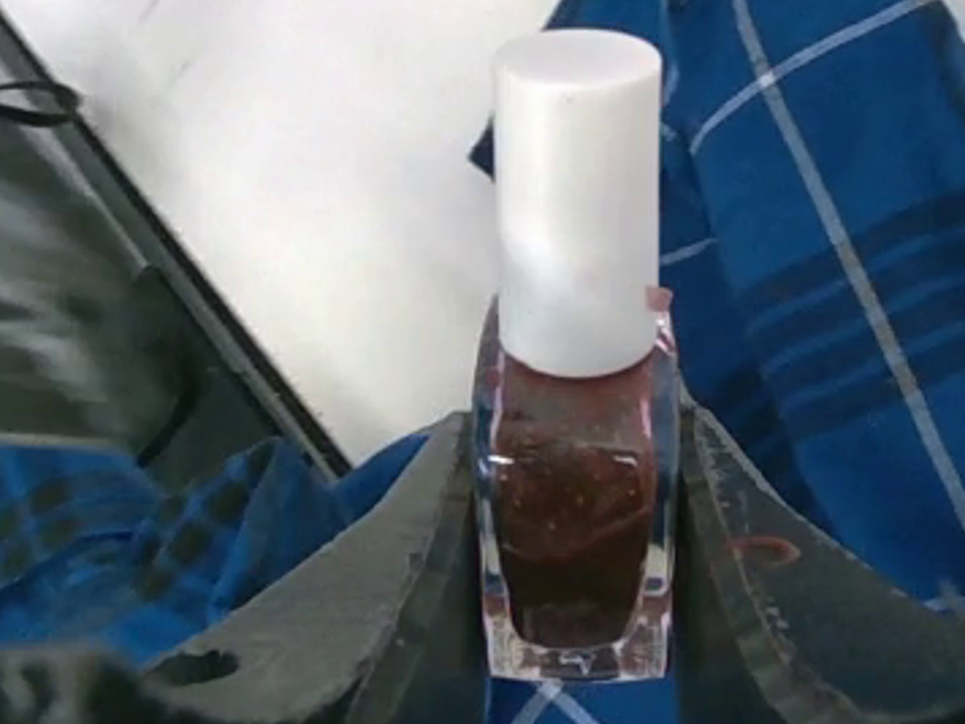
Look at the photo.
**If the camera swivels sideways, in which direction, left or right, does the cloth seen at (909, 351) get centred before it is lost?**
right

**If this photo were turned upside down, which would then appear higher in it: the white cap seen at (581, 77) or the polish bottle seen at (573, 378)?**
the polish bottle

